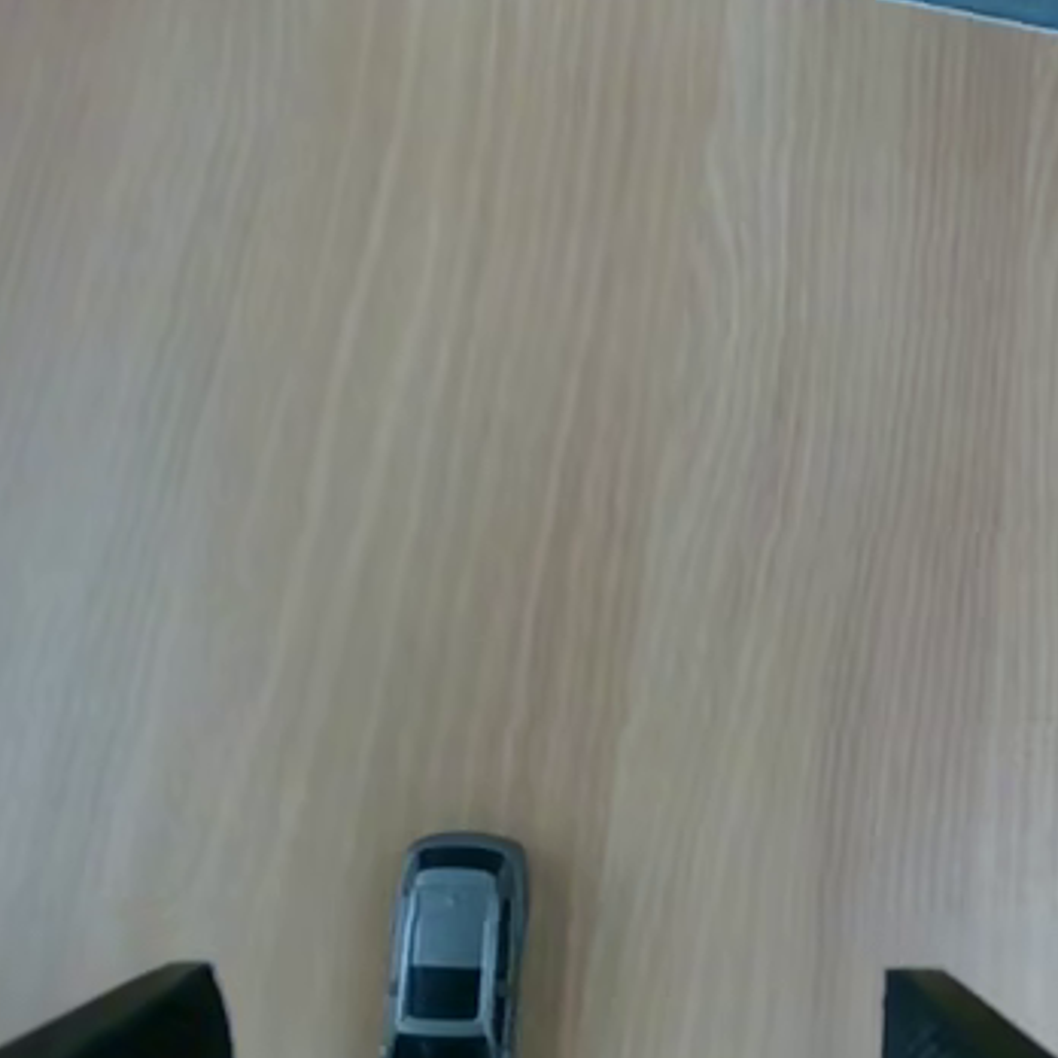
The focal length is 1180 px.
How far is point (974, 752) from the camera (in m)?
0.272
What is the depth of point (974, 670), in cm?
27.6
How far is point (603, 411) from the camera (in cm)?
27.8
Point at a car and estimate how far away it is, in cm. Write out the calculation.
Location: (460, 892)
Opposite edges: (388, 1000), (515, 1011)
Apparent size = √((515 - 388)² + (1011 - 1000)²) = 127 px
True size ≈ 2.5 cm
Distance = focal length × true size / apparent size = 1180 × 2.5 / 127 = 23.2 cm
